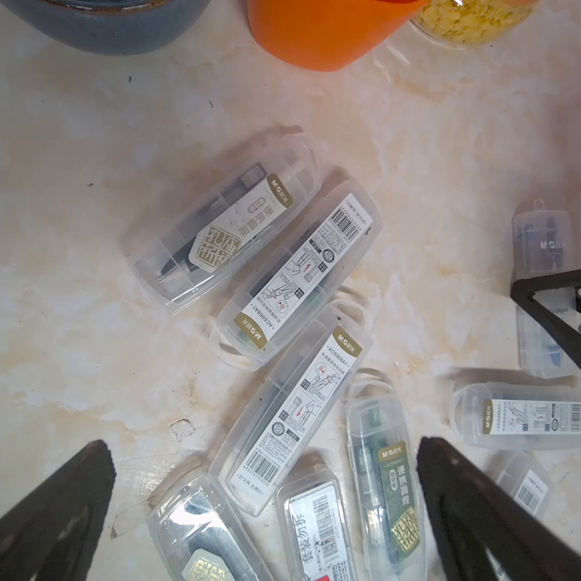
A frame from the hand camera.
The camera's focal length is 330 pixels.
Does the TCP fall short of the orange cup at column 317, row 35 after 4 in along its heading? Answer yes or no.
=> Yes.
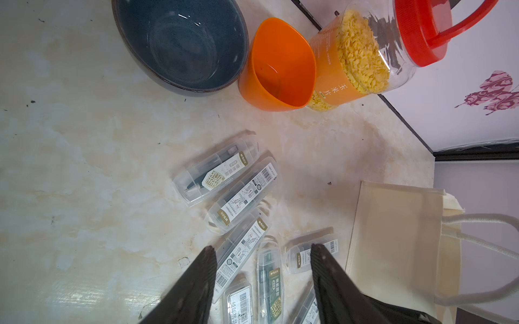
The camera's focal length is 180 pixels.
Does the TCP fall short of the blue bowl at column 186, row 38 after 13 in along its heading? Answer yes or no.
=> No.
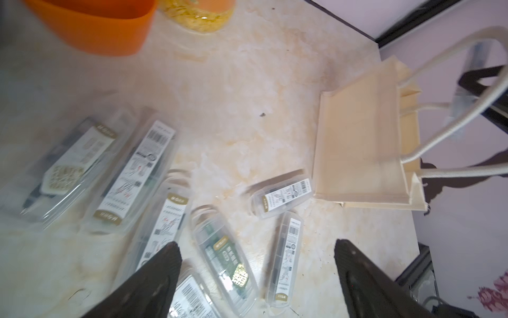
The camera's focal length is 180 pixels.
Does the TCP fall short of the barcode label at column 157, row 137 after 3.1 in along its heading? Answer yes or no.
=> Yes.
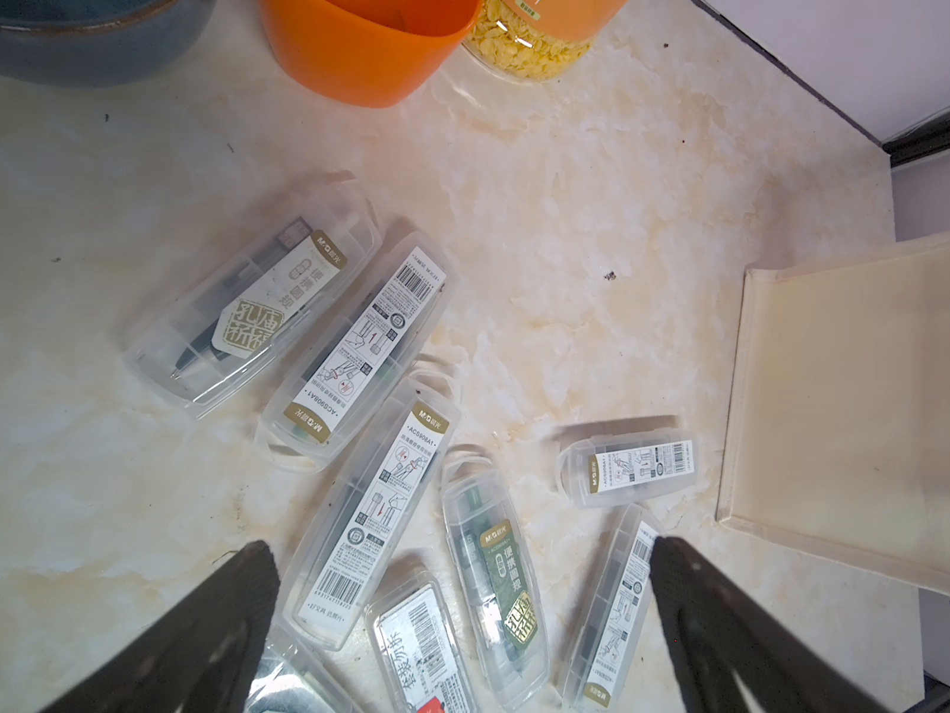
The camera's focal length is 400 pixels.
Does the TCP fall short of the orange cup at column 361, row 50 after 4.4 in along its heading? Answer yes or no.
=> Yes.
